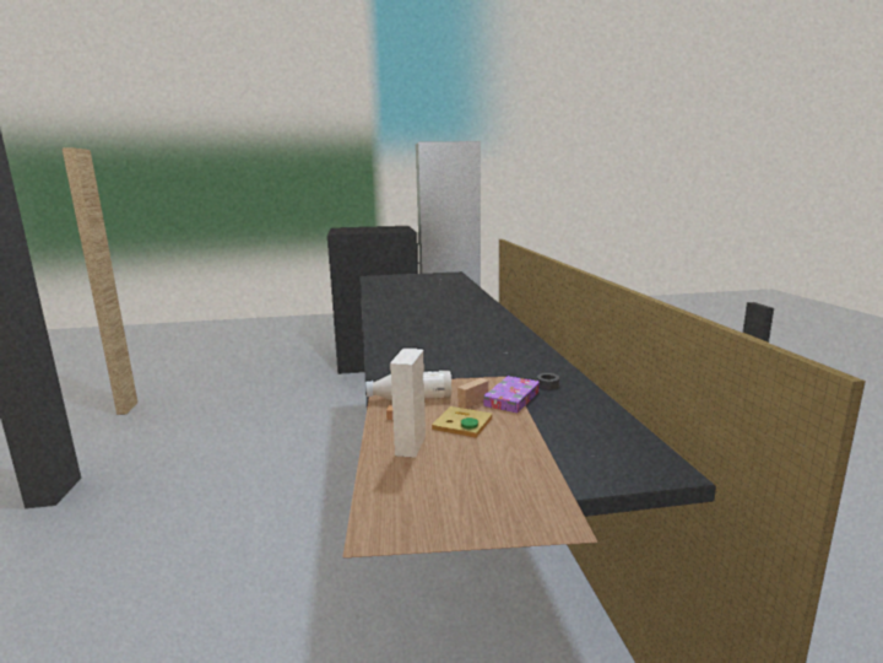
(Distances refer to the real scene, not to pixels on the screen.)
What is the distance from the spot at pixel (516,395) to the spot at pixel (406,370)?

approximately 30.6 cm

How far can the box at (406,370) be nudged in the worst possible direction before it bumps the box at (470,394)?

approximately 13.4 cm

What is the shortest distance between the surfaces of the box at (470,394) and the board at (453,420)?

approximately 1.6 cm

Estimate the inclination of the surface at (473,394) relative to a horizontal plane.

approximately 89 degrees

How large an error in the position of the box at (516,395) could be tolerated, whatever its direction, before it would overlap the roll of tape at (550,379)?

approximately 2.3 cm

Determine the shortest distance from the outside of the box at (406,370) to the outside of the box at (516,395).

approximately 17.0 cm

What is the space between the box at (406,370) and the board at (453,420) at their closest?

approximately 3.1 cm

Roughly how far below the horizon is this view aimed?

approximately 16 degrees

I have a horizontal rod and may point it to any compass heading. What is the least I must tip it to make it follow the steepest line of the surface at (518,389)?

approximately 1 degree

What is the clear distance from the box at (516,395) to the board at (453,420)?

approximately 4.2 cm

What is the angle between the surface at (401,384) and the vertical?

approximately 0 degrees

